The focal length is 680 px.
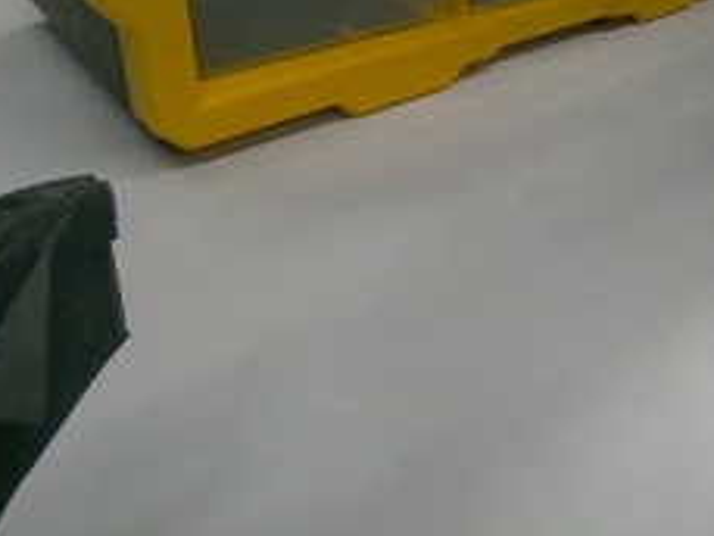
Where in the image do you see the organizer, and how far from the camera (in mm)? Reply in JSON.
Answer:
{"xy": [275, 73], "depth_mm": 235}

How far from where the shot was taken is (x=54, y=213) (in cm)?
8.0

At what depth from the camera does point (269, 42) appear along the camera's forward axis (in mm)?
231

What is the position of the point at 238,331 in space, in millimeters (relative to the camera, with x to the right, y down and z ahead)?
(-31, 17, 183)

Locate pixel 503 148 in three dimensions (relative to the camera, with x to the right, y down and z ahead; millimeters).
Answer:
(56, -46, 254)

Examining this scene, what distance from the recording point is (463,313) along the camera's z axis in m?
0.190

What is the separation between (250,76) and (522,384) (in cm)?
13.7

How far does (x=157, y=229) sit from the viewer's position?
8.41 inches

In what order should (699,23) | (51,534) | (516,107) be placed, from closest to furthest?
(51,534) < (516,107) < (699,23)

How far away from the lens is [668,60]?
31.8cm

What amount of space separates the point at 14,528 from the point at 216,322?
64 mm

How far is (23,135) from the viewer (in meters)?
0.249

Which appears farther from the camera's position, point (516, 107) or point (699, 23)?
point (699, 23)

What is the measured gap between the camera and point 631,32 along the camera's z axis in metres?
0.340

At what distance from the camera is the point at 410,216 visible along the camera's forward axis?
0.727 feet

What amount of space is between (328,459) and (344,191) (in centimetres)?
10.2

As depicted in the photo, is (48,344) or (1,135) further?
(1,135)

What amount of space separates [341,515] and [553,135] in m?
0.176
